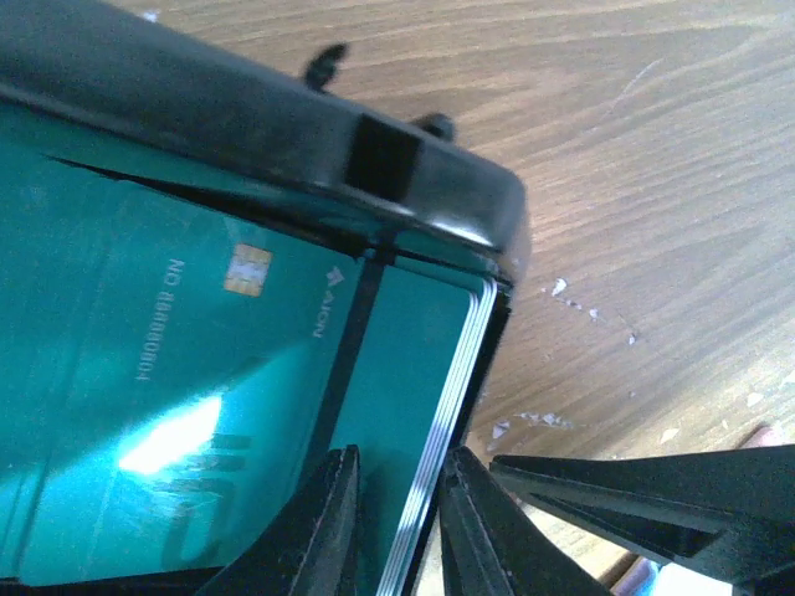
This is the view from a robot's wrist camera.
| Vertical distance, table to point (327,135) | 0.07 meters |
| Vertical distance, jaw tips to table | 0.04 meters |
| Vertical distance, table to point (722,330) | 0.00 meters |
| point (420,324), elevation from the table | 0.03 meters |
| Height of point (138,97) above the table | 0.07 meters |
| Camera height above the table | 0.12 meters |
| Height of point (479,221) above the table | 0.07 meters |
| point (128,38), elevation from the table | 0.07 meters |
